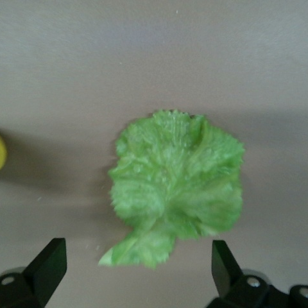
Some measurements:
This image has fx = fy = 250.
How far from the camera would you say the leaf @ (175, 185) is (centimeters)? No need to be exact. 22 centimeters.
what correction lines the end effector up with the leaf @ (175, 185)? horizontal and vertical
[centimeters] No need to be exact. Right: 3 centimeters / up: 3 centimeters.
